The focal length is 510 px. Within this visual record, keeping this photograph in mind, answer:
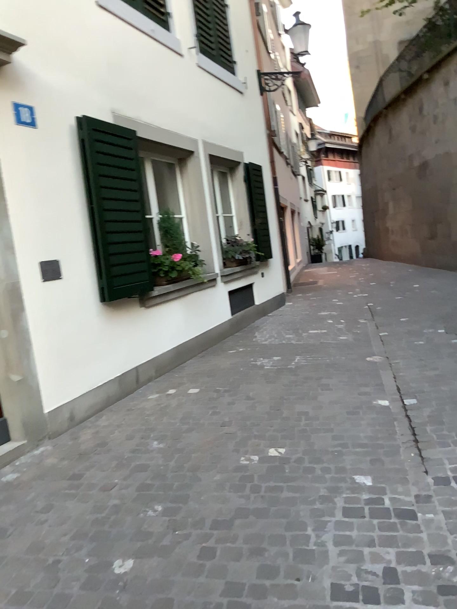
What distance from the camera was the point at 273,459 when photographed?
301cm

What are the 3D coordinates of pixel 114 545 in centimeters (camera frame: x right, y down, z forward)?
(-52, 113, 231)

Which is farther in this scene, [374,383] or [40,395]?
[374,383]

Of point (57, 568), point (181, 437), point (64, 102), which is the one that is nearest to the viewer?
point (57, 568)

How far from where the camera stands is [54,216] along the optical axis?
386cm

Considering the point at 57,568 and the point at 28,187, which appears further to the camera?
the point at 28,187

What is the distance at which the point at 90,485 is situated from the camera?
287 centimetres

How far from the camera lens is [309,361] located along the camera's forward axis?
4.95 metres

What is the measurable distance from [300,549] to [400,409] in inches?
67.0

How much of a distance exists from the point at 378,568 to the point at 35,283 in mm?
2808

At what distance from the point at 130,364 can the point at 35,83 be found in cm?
247

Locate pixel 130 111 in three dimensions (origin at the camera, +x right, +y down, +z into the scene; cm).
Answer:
(-95, -183, 498)

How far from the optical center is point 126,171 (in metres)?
4.64

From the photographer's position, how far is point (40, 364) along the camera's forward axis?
3607 millimetres

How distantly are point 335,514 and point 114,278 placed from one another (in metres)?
2.84

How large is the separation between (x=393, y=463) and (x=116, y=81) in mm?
4102

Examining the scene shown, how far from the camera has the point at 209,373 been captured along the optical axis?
15.9ft

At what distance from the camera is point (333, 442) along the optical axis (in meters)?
3.16

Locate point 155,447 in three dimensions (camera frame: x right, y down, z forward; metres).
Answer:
(-0.47, 0.98, 3.31)

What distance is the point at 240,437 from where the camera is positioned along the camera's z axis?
3.35 m

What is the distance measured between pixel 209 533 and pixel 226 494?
333 mm

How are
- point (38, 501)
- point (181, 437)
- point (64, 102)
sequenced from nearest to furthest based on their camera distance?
1. point (38, 501)
2. point (181, 437)
3. point (64, 102)

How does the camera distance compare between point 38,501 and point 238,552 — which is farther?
point 38,501
